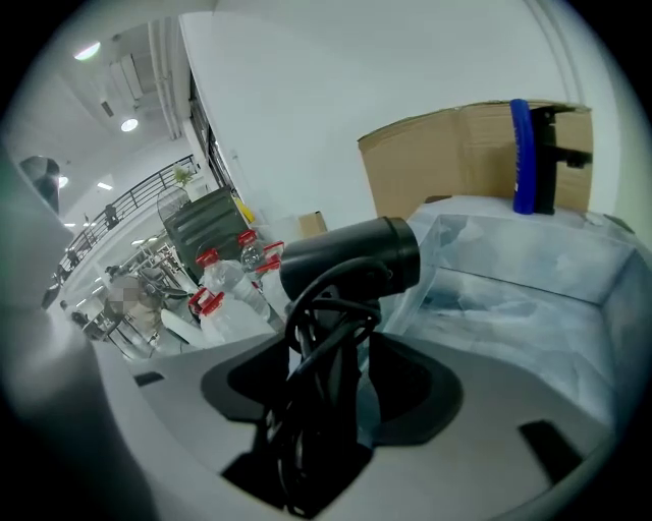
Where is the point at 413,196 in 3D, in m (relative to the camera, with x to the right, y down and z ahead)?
(0.247, -0.175, 0.383)

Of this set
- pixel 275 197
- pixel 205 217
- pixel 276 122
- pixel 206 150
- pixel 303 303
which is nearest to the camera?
pixel 303 303

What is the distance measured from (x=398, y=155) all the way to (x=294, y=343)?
47.2 cm

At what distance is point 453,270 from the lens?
0.896 feet

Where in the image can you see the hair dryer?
(350, 258)

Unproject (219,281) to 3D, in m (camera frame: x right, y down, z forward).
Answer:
(-0.558, 0.120, 0.713)

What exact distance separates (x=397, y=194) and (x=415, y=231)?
255 millimetres

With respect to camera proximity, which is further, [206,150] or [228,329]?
[206,150]

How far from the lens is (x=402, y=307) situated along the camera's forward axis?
187 millimetres

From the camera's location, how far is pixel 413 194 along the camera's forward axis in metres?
0.379

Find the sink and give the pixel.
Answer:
(611,233)

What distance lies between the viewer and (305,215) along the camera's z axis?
873 mm

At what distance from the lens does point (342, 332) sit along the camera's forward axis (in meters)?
0.091

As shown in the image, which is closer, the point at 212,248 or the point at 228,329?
the point at 228,329

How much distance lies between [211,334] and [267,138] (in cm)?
100.6

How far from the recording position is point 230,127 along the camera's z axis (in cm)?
93.1

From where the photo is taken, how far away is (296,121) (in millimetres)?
521

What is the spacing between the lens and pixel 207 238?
2.703ft

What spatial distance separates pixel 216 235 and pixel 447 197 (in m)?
1.130
